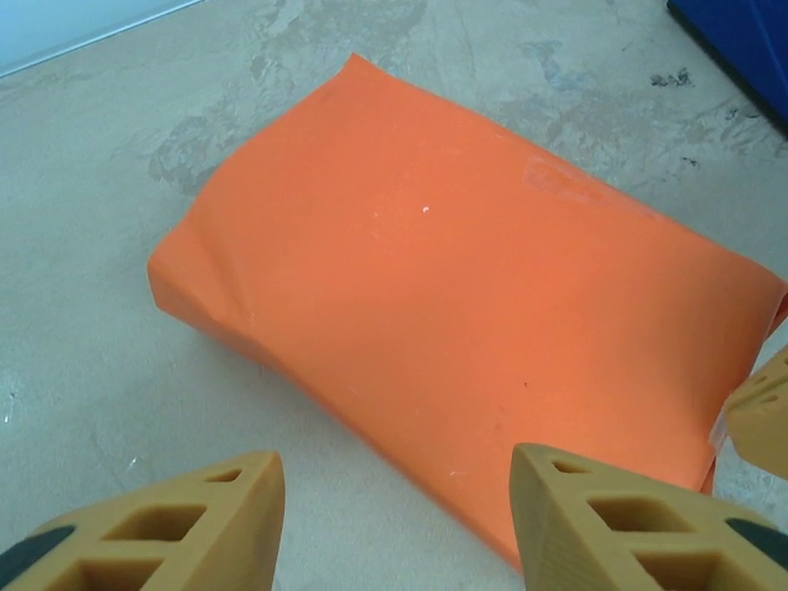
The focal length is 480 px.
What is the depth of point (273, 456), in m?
0.088
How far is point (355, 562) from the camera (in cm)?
21.1
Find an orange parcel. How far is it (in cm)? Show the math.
Pixel: (472, 301)
Edge pixels: (255, 136), (710, 468)
Span in pixels = √((710 − 255)² + (468 − 136)²) = 563 px
Physical span ≈ 22.2 cm
Depth = focal length × physical span / span in pixels = 480 × 22.2 / 563 = 18.9 cm
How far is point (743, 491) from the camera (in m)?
0.220
